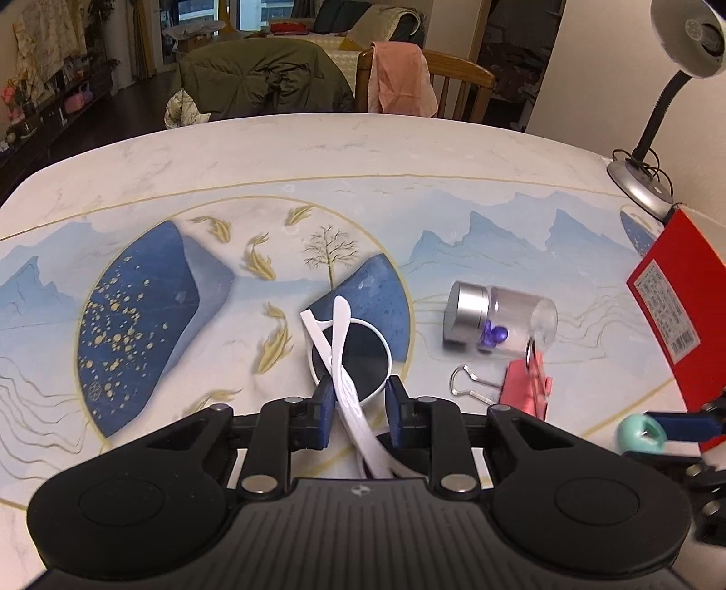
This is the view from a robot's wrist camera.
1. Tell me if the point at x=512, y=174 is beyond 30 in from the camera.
No.
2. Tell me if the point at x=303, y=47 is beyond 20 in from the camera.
Yes.
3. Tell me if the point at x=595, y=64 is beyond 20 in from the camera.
Yes.
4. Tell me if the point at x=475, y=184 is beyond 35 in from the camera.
No.
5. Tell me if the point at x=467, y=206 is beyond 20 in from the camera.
No.
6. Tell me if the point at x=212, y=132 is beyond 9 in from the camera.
Yes.
